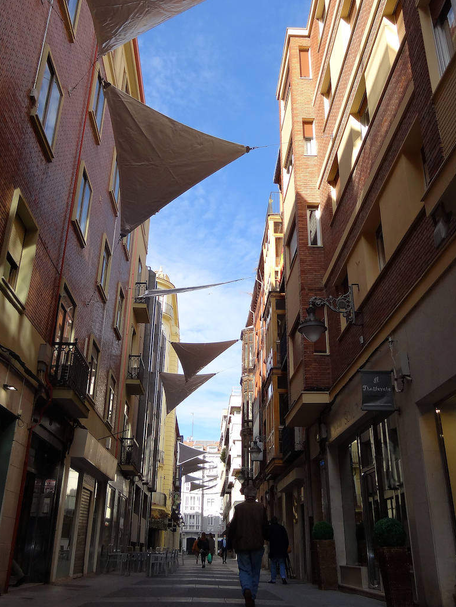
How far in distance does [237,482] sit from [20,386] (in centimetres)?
6152

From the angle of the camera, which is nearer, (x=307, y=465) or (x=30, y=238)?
(x=30, y=238)

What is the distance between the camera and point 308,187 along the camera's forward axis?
19391 millimetres

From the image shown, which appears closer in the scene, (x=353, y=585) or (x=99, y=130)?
(x=353, y=585)

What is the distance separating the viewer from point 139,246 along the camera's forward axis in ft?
98.6

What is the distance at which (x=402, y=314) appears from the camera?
399 inches

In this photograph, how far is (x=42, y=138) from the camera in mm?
12071

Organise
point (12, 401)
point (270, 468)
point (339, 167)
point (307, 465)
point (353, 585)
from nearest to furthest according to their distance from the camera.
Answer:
point (12, 401), point (353, 585), point (339, 167), point (307, 465), point (270, 468)

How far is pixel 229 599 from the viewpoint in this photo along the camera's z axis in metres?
9.32

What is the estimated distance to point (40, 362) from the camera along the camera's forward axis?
1232 cm

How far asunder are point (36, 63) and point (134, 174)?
398 centimetres

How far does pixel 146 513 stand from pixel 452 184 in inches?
1530

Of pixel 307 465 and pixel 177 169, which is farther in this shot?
pixel 307 465

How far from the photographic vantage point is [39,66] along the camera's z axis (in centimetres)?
1179

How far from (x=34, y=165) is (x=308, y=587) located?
12.1 m

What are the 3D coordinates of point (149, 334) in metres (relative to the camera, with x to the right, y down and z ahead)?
(-4.89, 1.93, 35.57)

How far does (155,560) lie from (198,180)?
11915 mm

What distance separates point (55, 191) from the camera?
44.2ft

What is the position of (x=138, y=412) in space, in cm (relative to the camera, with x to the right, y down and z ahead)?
(-506, 614, 3245)

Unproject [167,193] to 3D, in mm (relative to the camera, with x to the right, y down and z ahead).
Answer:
(-1625, -2996, 15504)

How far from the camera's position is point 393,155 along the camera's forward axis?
1093 centimetres

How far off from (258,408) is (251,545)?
102 feet

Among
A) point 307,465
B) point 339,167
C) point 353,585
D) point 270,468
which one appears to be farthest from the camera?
point 270,468
